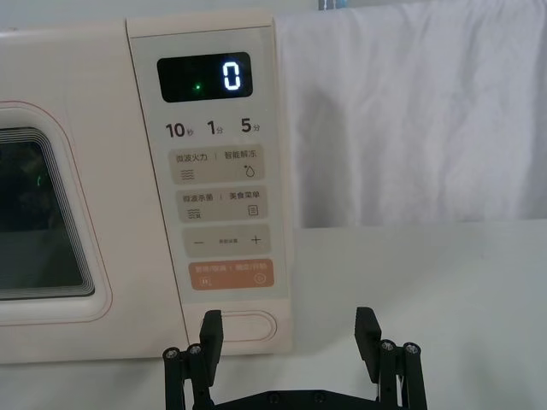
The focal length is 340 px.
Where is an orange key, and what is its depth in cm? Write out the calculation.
Pixel: (230, 274)
Endpoints: (191, 277), (273, 272)
Apparent span = √((273 − 191)² + (277 − 272)²) = 82 px
True span ≈ 5.8 cm
Depth = focal length × true span / apparent span = 340 × 5.8 / 82 = 24.0 cm
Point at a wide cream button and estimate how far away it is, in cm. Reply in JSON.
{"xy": [248, 326], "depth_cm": 25.3}
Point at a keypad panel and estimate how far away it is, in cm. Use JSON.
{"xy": [218, 214], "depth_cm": 21.9}
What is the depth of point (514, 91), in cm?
49.8
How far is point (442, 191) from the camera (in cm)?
55.7
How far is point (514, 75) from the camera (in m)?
0.490
